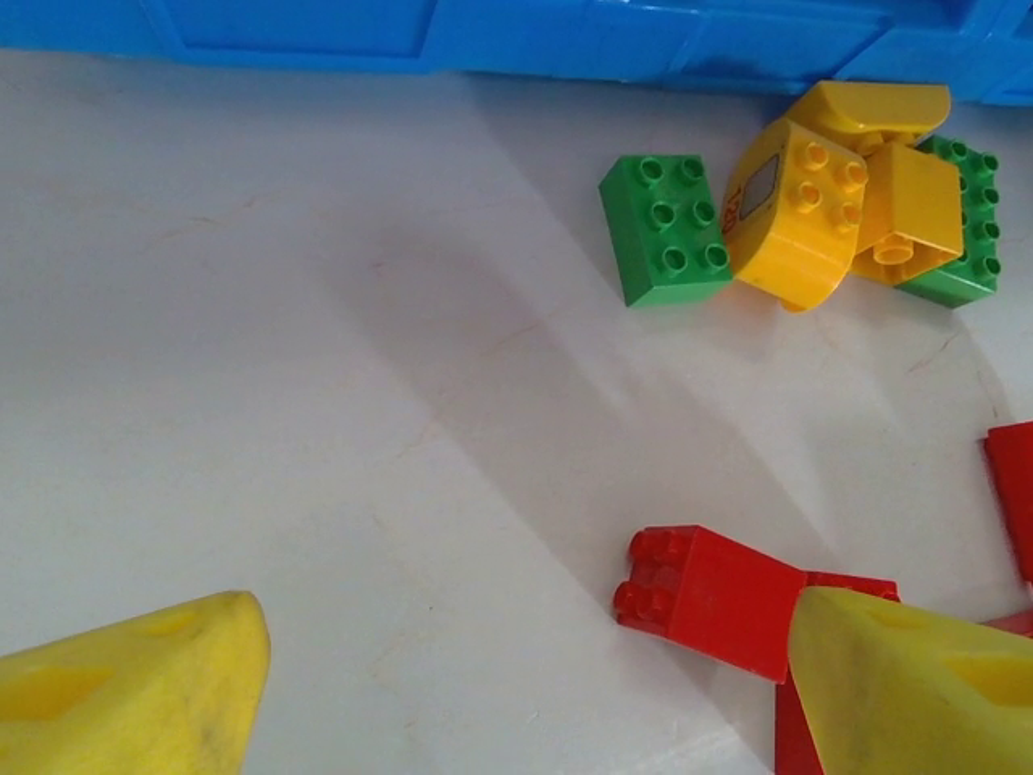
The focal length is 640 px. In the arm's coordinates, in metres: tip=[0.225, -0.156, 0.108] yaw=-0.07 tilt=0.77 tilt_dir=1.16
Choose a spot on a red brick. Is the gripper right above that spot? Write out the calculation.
Red brick: pixel (719, 596)
Where the gripper would land: (427, 595)
Offset right in the picture ≈ 0.074 m
Offset up in the picture ≈ -0.001 m
Picture right, in the arm's axes = (cos(yaw), sin(yaw)) = (cos(-0.07), sin(-0.07)) = (0.998, -0.070)
Picture up, in the arm's axes = (-sin(yaw), cos(yaw)) = (0.070, 0.998)
Move = offset right · picture right + offset up · picture up = 0.074 · (0.998, -0.070) + (-0.001) · (0.070, 0.998) = (0.074, -0.006) m
Goal = tip + move = (0.225, -0.156) + (0.074, -0.006) = (0.299, -0.162) m
Distance to move = √(0.074² + (-0.006)²) = 0.074 m
Lined up (within 0.02 m)? 0.074 ≥ 0.02, so no
